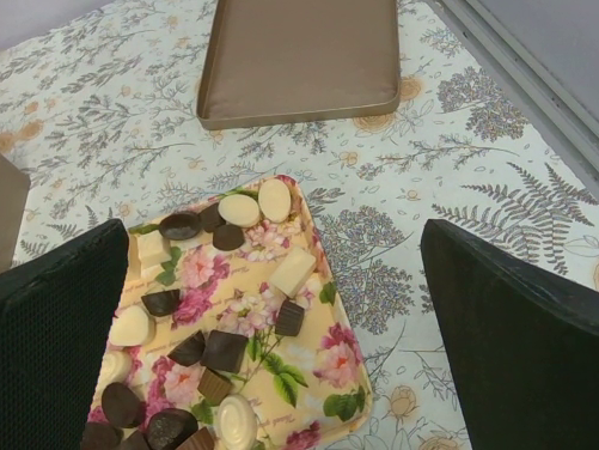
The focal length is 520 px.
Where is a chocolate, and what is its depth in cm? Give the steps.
Location: (226, 345)
Opposite edges: (219, 370), (229, 333)
Apparent size = √((229 − 219)² + (370 − 333)²) = 38 px
True size ≈ 2.6 cm
Distance from the camera = focal length × true size / apparent size = 520 × 2.6 / 38 = 35.6 cm
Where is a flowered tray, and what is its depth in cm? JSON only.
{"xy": [304, 377], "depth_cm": 36.7}
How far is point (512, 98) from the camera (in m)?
0.46
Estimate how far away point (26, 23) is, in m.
0.69
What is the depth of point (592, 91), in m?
0.46
